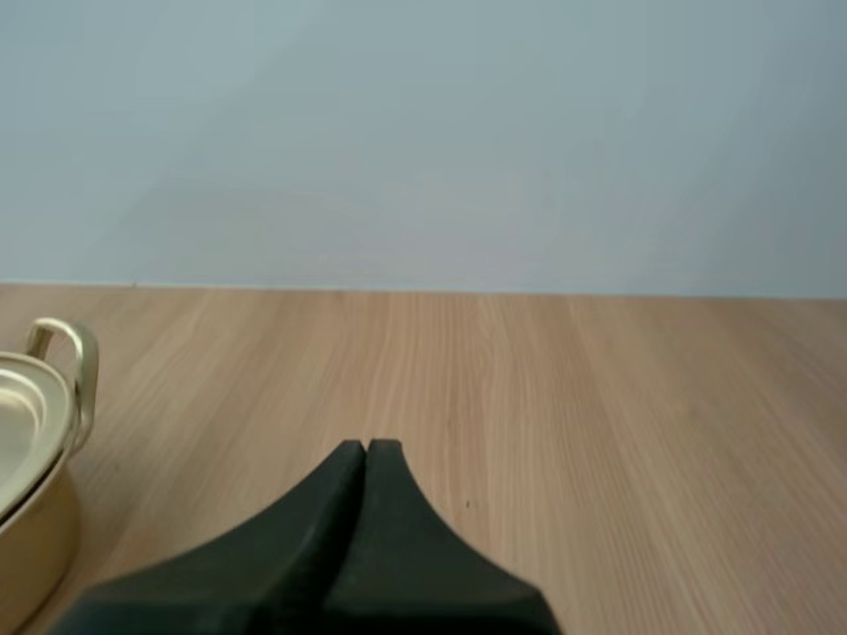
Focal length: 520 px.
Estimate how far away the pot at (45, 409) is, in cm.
25.2
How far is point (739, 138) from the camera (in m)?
0.410
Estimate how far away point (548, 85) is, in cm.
39.6
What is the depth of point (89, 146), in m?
0.436
